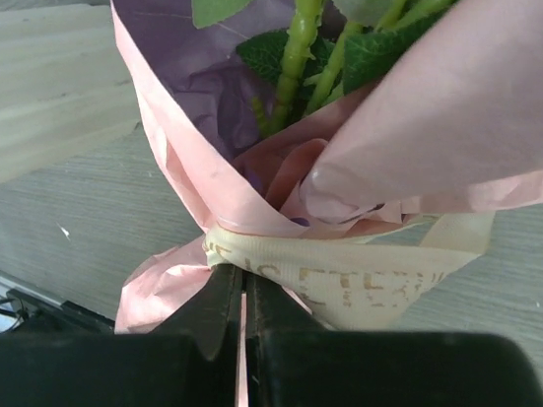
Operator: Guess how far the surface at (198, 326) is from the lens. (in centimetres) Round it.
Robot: 8
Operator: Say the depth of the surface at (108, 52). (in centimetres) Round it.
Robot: 23
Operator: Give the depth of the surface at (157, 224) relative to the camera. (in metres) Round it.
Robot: 0.32
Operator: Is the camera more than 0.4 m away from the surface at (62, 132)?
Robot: nope
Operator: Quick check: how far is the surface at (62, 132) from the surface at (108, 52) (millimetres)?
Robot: 53
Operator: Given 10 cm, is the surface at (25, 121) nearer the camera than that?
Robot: nope
